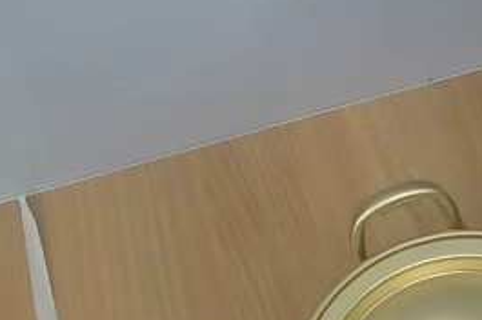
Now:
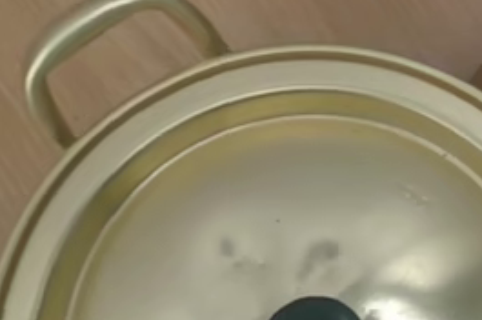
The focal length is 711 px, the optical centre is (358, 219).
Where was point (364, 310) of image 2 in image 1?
out of view
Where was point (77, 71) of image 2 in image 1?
[357, 207]
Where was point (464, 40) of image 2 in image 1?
out of view
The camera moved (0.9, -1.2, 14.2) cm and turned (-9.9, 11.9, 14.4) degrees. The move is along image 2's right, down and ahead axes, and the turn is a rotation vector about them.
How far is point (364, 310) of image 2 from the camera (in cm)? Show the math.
Same point in image 1: out of view, so can't triangulate
Depth: about 18.8 cm
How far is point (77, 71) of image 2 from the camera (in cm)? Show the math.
Same point in image 1: (357, 207)
Lens distortion: small
Corrected for the turn = (357, 207) rotated by (9.9, -11.9, -14.4) degrees = (188, 101)
Shift in x = 188 - 77 = 111 px
Pixels from centre = 188 - 358 = -170 px
Depth = (focal length * move right - pixels from centre * move ahead) / shift = (711 * 0.9 - (-170) * 14.2) / 111 = (639.9 - (-2414)) / 111 = 3053.9 / 111 = 27.5 cm
